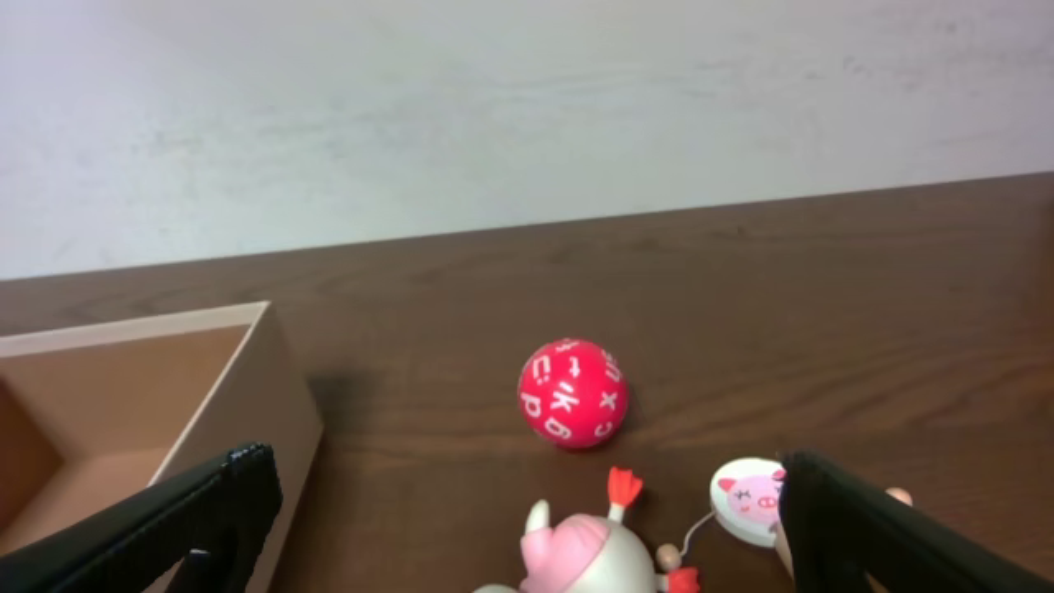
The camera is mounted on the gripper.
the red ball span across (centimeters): 6.0
